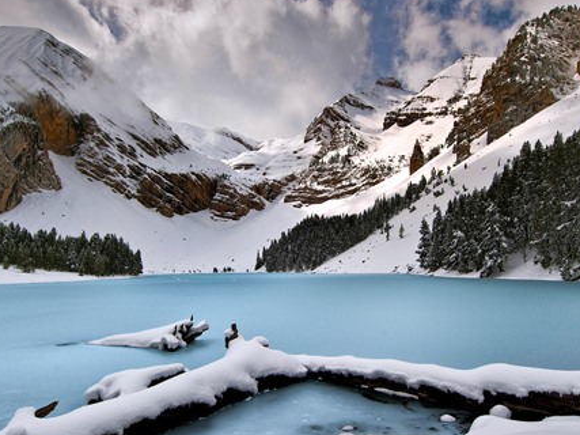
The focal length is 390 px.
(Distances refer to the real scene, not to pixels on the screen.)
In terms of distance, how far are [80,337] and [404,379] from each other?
17062 millimetres

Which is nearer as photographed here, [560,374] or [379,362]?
[560,374]

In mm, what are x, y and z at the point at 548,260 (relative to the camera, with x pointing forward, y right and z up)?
(55659, 34720, -5957)

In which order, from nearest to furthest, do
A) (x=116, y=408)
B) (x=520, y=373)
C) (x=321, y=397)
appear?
(x=116, y=408), (x=520, y=373), (x=321, y=397)

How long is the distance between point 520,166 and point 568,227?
22484 mm

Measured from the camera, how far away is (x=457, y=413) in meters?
8.87

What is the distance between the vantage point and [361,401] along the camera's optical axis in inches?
391

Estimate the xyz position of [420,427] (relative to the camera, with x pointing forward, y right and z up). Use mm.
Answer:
(8112, 2652, -4346)

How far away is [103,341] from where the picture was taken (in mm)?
17691

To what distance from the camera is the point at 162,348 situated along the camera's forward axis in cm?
1685

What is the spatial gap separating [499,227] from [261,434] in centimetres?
6231

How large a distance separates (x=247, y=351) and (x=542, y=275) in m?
58.1

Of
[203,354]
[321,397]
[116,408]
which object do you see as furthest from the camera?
[203,354]

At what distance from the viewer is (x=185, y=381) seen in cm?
869

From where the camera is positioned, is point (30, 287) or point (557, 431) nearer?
point (557, 431)

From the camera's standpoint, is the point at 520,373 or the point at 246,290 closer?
the point at 520,373

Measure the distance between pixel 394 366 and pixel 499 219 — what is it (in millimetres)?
58220

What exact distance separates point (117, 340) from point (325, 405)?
1205cm

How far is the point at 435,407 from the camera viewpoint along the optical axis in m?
9.38

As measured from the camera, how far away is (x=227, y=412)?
911 centimetres

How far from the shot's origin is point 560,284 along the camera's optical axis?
45.0m

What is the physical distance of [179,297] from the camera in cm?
4878

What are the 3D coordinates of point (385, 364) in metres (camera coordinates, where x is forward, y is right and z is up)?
(10.74, 2.54, -4.04)
